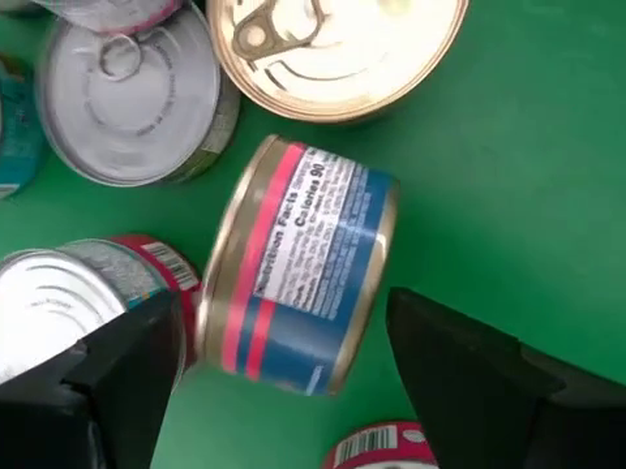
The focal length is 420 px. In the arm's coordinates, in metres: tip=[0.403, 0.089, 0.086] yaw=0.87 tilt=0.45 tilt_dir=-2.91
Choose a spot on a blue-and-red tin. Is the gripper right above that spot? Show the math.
Blue-and-red tin: at (296, 266)
Spot straight below the gripper: (293, 304)
Gap right in the image ~ 0.003 m
Gap up in the image ~ 0.012 m
Image right, in the arm's axes = (cos(yaw), sin(yaw)) = (cos(0.87), sin(0.87)) = (0.645, 0.764)
Image up, in the arm's axes = (-sin(yaw), cos(yaw)) = (-0.764, 0.645)
Move = gap right * image right + gap up * image up = 0.003 * (0.645, 0.764) + 0.012 * (-0.764, 0.645) = (-0.007, 0.010) m
Goal = tip + move = (0.403, 0.089) + (-0.007, 0.010) = (0.396, 0.099) m
Length of the move = sqrt((-0.007)**2 + 0.010**2) = 0.012 m
Lined up (within 0.02 m)? 0.012 < 0.02, so yes
